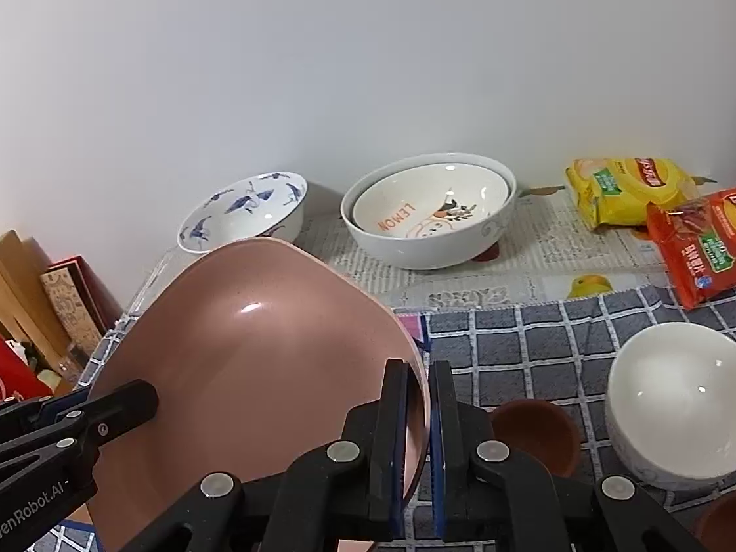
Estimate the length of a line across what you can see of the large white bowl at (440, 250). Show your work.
Physical size ≈ 18.6 cm
Opposite edges: (344, 220), (514, 202)
Apparent size = sqrt((514 - 344)^2 + (220 - 202)^2) = 171 px
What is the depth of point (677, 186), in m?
0.41
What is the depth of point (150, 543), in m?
0.04
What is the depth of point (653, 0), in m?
0.38
